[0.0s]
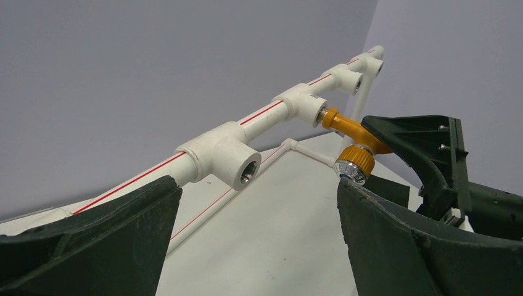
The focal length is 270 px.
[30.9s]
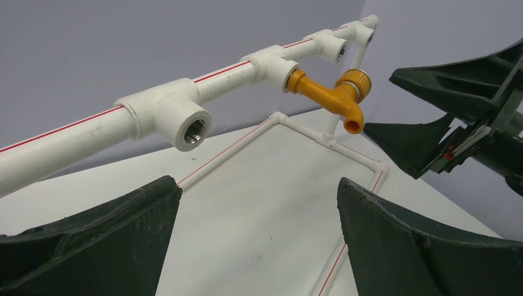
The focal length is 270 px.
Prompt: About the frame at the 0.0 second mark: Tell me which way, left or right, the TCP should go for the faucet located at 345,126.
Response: Right.

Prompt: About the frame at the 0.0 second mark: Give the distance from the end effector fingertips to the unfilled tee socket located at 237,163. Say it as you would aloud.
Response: Seven centimetres.

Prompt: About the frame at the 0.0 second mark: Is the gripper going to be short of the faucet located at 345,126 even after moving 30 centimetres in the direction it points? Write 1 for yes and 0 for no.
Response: 0

